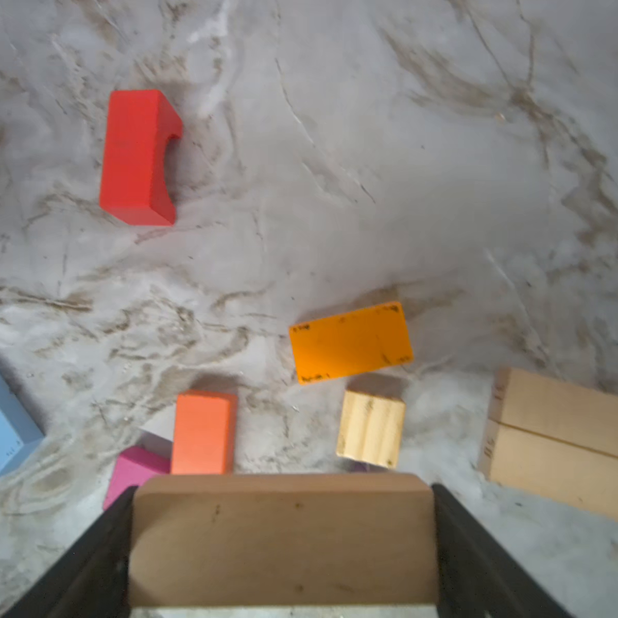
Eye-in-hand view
Operator: From which side of the photo should a sideways-moving cover start so that the magenta cube at <136, 466> stays visible longer than the yellow-orange block at <356, 342>, right or left?
[a] right
[b] left
Robot: [a] right
Operator: Turned a quarter turn clockwise, would the yellow-orange block at <356, 342> sit above the magenta cube at <136, 466> in the picture?
[a] no
[b] yes
Robot: [a] no
